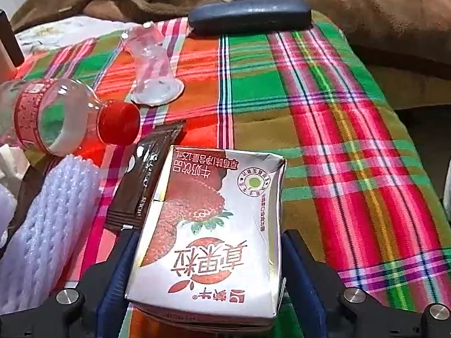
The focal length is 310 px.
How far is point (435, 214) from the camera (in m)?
0.132
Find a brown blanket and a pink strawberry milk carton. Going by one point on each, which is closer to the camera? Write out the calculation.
Brown blanket: at (413, 8), depth ≈ 47.1 cm
Pink strawberry milk carton: at (207, 261), depth ≈ 9.6 cm
Compare the depths: 9.6 < 47.1
Closer: pink strawberry milk carton
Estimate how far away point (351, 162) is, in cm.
16.9
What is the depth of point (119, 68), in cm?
31.4
